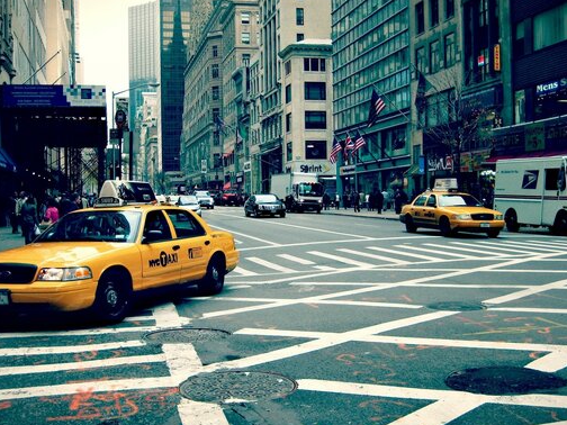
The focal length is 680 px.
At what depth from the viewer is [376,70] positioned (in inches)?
2448

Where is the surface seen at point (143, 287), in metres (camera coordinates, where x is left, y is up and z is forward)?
(1.97, -1.05, 9.54)

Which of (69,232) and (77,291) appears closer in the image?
(77,291)

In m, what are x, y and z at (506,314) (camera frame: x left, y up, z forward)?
(-2.98, -1.36, 8.98)

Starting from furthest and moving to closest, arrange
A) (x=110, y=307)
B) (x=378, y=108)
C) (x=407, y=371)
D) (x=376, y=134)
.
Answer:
1. (x=376, y=134)
2. (x=378, y=108)
3. (x=110, y=307)
4. (x=407, y=371)

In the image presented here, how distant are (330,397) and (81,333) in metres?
4.08

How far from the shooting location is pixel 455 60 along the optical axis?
152ft

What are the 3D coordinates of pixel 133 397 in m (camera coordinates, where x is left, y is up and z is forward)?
(1.23, -1.52, 5.57)

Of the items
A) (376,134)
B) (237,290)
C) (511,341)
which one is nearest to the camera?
(511,341)

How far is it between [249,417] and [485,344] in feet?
10.8

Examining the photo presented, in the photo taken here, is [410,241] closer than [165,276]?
No

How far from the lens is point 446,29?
4830 centimetres

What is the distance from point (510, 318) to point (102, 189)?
86.2 ft

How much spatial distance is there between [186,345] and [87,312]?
172 cm

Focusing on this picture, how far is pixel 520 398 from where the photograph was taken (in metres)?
5.35

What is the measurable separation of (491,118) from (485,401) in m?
38.1

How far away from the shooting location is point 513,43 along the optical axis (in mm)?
39621

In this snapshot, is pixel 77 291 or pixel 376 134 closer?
pixel 77 291

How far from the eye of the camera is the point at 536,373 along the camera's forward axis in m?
6.04

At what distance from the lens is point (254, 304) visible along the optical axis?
34.2 feet

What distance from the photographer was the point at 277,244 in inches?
869

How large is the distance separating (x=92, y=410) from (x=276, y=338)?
289 cm

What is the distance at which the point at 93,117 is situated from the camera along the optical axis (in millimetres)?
43730
